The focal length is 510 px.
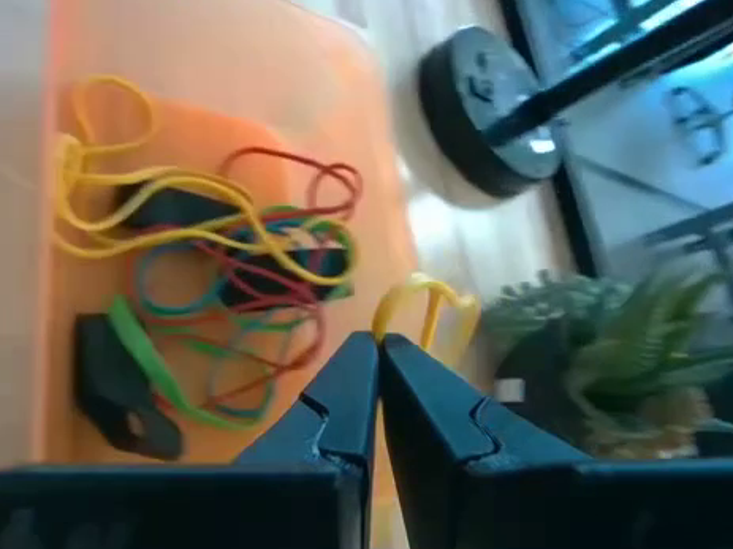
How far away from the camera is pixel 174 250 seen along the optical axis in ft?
0.669

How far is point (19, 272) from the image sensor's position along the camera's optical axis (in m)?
0.169

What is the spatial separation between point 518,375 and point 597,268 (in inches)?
6.80

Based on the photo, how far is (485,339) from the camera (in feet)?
1.048

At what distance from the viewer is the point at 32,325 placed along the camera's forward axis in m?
0.166

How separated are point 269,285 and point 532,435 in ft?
0.464

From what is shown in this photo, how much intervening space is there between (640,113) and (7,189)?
13.022 feet

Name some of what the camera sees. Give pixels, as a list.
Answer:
- yellow band (425, 307)

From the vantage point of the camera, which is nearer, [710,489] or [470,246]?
[710,489]

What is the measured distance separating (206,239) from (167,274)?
0.024 m

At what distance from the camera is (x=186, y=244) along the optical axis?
0.197 metres

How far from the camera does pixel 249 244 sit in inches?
7.63

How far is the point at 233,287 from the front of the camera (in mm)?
195

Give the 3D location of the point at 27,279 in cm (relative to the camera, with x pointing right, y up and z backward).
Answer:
(-11.6, -0.2, -17.0)

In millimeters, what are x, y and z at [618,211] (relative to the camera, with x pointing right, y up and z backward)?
(1303, 329, -2739)

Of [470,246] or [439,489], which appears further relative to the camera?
[470,246]

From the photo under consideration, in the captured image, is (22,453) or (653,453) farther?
(653,453)

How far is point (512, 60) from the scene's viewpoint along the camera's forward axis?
1.299 ft
